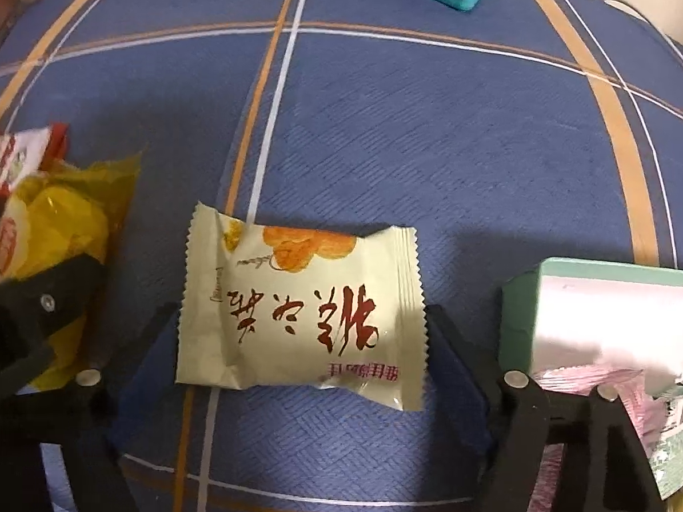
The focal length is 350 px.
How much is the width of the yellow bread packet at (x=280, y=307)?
5.0 cm

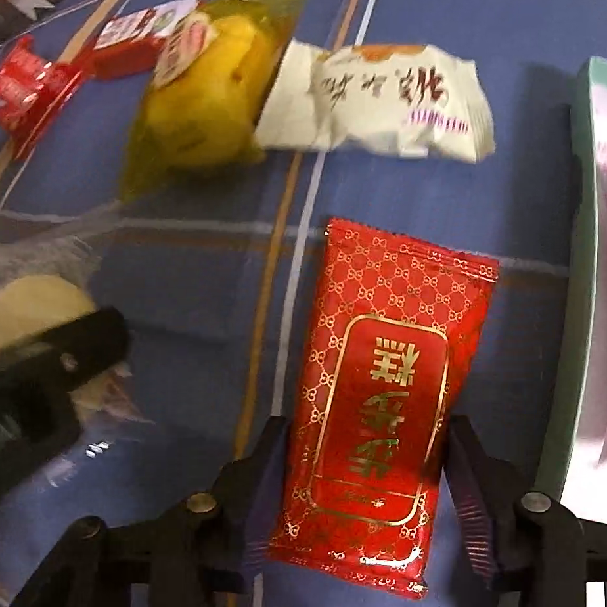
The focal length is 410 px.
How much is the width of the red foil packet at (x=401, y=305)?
4.4 cm

